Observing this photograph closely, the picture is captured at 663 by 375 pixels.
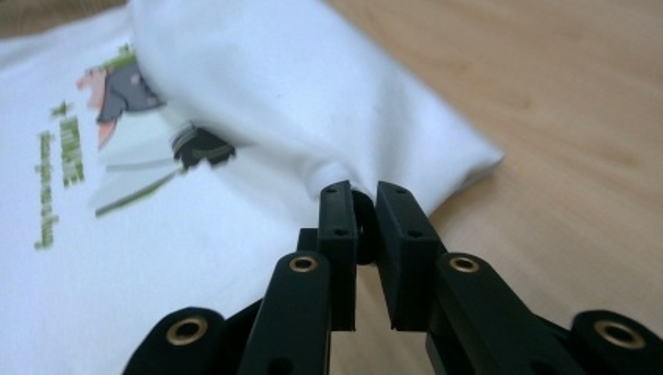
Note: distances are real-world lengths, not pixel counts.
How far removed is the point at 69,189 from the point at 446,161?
19.2 centimetres

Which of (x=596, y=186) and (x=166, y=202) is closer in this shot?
(x=596, y=186)

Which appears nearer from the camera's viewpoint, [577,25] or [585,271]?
[585,271]

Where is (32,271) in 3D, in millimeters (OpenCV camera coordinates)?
(-137, 39, 155)

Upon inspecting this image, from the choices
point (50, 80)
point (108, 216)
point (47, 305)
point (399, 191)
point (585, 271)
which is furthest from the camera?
point (50, 80)

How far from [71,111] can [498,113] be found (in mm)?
264

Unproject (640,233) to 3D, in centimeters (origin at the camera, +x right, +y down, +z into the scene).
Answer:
(11.3, 1.7, 12.4)

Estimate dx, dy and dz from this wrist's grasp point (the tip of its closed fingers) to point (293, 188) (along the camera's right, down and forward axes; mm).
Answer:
(-25, -6, 38)

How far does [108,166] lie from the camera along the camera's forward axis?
0.615 ft

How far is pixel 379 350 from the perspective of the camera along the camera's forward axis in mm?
115

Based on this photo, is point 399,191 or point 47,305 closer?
point 399,191

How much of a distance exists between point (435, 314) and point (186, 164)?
0.491 ft

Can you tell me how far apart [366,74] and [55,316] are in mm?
168

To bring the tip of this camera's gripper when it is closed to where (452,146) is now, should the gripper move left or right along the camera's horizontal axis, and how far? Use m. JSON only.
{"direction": "right", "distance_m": 0.038}

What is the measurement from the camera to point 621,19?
0.196 meters

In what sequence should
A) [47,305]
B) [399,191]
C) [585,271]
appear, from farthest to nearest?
[47,305], [585,271], [399,191]

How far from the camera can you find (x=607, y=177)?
5.47 inches

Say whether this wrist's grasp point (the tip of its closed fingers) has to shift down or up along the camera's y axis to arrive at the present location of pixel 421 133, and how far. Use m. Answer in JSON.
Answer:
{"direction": "up", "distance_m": 0.028}

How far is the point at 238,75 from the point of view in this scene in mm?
164

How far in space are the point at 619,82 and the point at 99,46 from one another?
35.2 centimetres

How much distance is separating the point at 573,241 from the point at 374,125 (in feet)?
0.281

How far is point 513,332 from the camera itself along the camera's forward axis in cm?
5.1

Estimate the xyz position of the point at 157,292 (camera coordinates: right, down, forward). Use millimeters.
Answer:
(-71, 43, 137)

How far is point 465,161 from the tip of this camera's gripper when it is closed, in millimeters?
45

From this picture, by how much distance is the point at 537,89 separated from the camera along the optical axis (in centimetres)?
17.4

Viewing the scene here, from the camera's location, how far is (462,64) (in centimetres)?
19.4

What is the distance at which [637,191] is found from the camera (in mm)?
133
